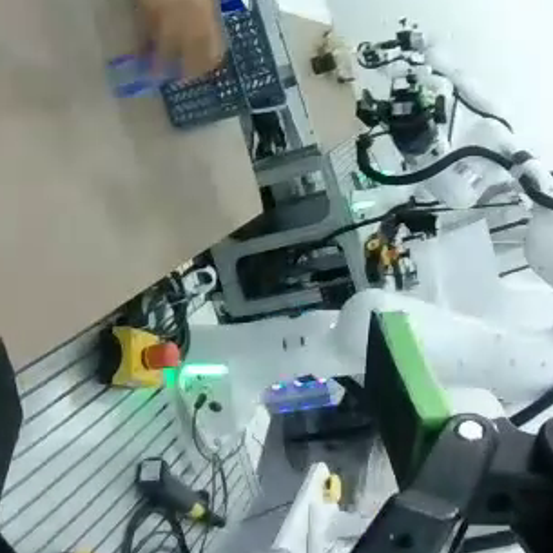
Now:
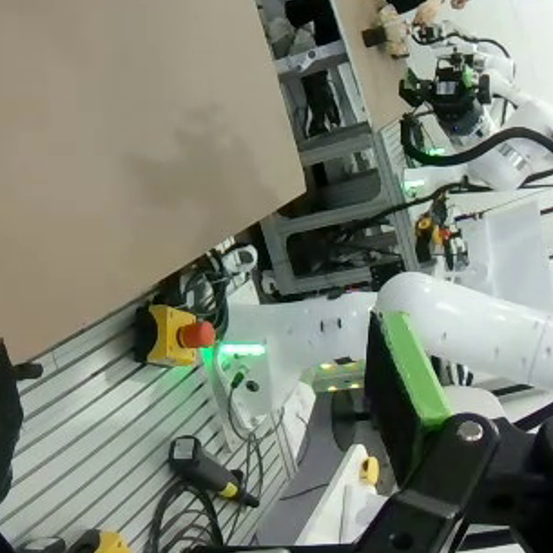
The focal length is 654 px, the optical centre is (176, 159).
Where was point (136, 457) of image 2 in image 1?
[104, 480]
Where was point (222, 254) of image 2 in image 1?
[181, 276]
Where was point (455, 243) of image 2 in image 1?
[404, 263]
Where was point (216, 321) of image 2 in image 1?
[178, 342]
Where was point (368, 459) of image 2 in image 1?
[331, 477]
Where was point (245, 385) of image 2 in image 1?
[208, 405]
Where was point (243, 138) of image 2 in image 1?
[203, 160]
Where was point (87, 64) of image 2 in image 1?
[54, 84]
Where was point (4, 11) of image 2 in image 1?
out of view
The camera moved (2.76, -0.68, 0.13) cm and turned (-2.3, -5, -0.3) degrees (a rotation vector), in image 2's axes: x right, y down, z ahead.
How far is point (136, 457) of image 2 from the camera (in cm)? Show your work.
In image 1: (104, 480)
Lens distortion: too large to triangulate
Estimated depth ~ 84.3 cm
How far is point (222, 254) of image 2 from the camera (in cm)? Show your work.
In image 1: (181, 276)
Lens distortion: small
Corrected for the turn = (181, 276) rotated by (2.3, 5, 0.3) degrees = (238, 250)
Shift in x = 238 - 222 = 16 px
Pixels from centre = 238 - 176 = 62 px
Depth = (focal length * move right - pixels from centre * move ahead) / shift = (654 * 2.76 - 62 * 0.13) / 16 = (1805.04 - 8.06) / 16 = 1796.98 / 16 = 112.3 cm
